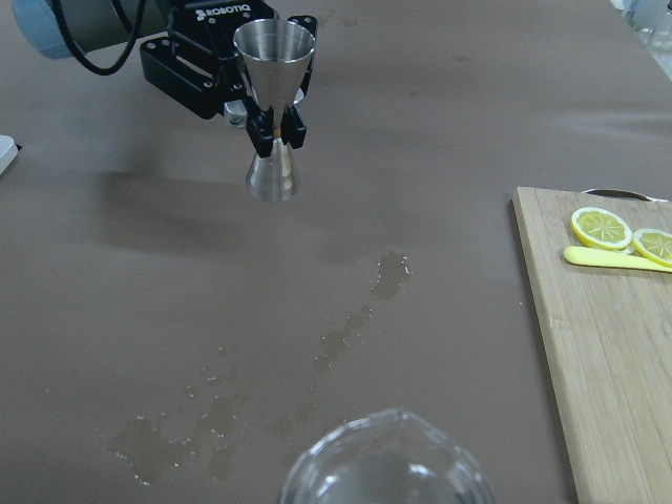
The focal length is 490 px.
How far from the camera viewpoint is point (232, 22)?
355mm

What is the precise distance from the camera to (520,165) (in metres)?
0.596

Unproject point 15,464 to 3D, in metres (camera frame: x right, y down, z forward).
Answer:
(-0.220, 0.146, 0.330)

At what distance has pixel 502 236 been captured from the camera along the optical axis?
50.8 centimetres

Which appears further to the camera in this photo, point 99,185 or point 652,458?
point 99,185

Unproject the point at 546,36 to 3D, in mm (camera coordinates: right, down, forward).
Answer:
(377, -386, 873)

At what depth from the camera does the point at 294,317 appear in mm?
425

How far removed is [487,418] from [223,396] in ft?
0.664

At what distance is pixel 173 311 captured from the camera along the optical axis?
0.423m

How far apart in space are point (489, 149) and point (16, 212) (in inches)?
21.40

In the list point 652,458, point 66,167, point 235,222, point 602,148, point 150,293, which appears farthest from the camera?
point 602,148

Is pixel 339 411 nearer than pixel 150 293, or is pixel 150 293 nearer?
pixel 339 411

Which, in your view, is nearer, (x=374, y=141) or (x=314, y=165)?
(x=314, y=165)

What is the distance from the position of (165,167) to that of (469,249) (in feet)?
1.154

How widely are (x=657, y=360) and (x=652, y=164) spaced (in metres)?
0.326

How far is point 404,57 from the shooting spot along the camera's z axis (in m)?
0.785

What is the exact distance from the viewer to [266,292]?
1.452 ft

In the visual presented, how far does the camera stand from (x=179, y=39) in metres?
0.339

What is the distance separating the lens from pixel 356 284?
0.455m

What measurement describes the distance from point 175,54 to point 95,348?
0.785 feet

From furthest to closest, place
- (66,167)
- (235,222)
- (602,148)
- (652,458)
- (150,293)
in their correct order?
(602,148), (66,167), (235,222), (150,293), (652,458)

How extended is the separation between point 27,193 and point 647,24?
3.742ft

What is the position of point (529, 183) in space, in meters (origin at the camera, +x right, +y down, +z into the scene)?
(0.227, -0.079, 0.572)
